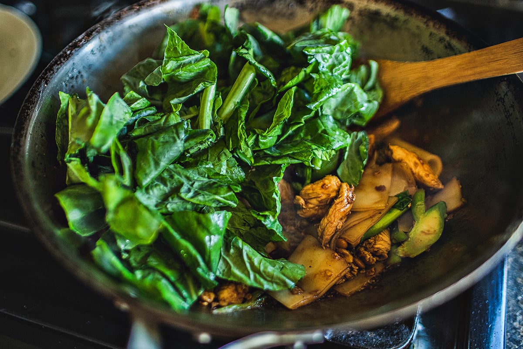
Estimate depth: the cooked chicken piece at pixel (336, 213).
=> 13.2 inches.
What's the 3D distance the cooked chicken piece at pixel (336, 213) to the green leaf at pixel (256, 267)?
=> 3.1 inches.
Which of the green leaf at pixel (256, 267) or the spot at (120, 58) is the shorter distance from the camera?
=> The green leaf at pixel (256, 267).
